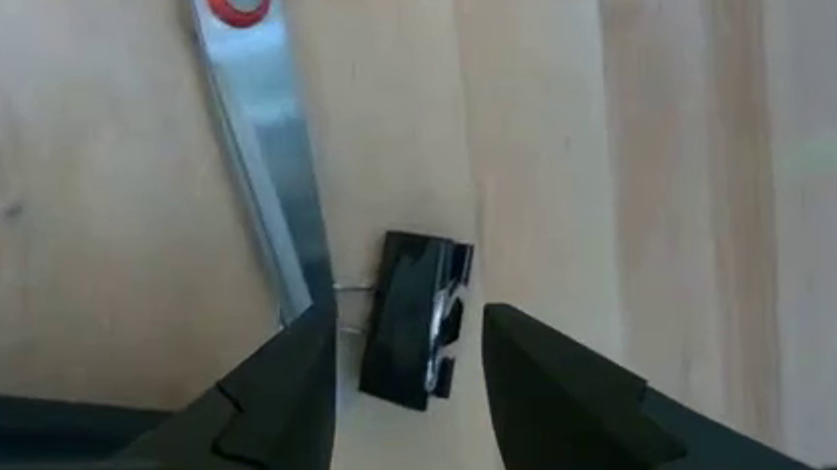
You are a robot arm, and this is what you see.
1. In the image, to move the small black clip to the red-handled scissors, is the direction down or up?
Up.
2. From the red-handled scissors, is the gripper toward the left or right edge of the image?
Right.
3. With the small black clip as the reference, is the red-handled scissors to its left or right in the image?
Left.
